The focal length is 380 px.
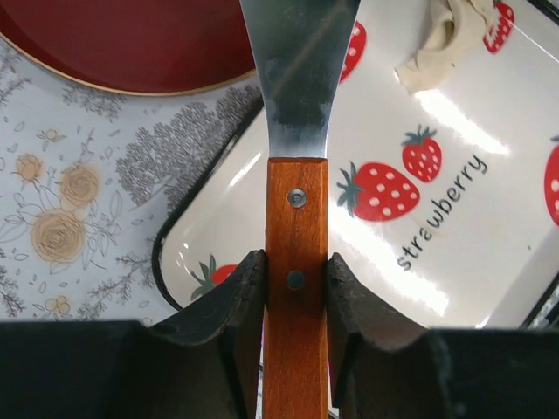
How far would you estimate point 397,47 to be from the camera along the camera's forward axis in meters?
0.289

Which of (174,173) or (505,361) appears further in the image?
(174,173)

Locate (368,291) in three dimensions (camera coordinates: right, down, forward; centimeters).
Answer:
(2.4, 2.2, 10.1)

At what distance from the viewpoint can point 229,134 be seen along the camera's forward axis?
0.952 ft

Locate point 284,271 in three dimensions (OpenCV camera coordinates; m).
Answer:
(0.002, 0.023, 0.137)

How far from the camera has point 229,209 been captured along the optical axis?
0.940ft

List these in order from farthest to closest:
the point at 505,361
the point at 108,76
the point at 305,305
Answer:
1. the point at 108,76
2. the point at 305,305
3. the point at 505,361

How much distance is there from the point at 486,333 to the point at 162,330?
60 millimetres

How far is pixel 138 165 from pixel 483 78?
27.9 centimetres

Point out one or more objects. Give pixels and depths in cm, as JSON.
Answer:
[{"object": "spatula", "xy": [298, 131], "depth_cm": 14.4}]

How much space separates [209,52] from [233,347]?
264 mm

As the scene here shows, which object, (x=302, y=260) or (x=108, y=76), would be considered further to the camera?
(x=108, y=76)

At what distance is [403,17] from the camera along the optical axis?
0.290 meters

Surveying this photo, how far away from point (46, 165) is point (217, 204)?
5.15 inches

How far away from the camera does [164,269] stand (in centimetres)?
27.4

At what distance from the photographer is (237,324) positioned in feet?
0.259

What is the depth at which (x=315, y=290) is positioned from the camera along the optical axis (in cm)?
13.6

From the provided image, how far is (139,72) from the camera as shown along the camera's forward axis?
0.285 m
